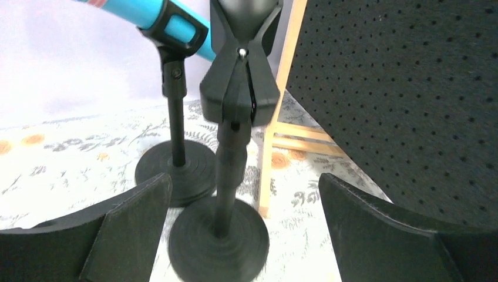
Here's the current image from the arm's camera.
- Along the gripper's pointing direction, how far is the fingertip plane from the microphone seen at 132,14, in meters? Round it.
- 0.10 m
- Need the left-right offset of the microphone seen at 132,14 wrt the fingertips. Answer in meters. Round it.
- left 0.08 m
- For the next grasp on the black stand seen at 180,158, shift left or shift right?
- left
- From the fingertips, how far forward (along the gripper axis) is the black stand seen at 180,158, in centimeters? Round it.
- 11 cm
